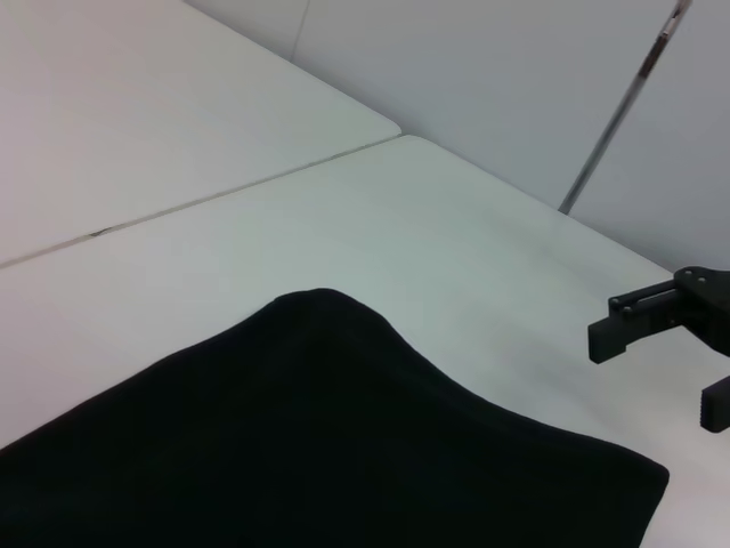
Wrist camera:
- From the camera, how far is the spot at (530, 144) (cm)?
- 77.1cm
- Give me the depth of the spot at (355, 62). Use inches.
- 33.0in
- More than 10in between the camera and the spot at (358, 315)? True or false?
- True
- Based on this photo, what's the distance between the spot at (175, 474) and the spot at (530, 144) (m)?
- 0.589m
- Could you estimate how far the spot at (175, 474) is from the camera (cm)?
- 30.2cm
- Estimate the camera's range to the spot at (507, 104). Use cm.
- 76.8cm
